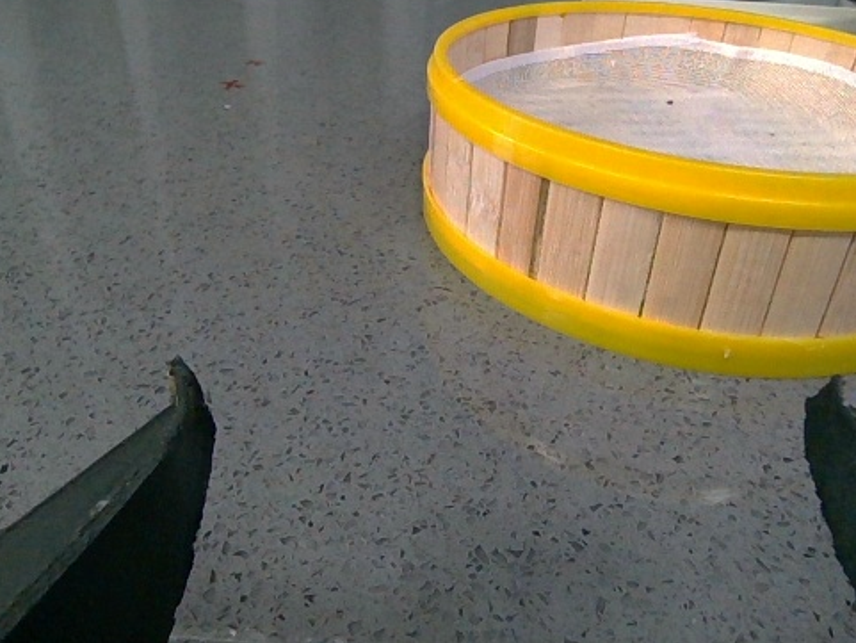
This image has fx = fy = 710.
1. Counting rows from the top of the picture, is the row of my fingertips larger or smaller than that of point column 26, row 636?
Smaller
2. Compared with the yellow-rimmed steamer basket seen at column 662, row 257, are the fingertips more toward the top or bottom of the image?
Bottom
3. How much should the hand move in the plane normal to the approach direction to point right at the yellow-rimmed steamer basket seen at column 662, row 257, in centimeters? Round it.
Right by 6 cm; down by 3 cm
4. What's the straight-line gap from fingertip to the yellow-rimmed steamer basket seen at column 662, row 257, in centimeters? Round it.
About 12 cm
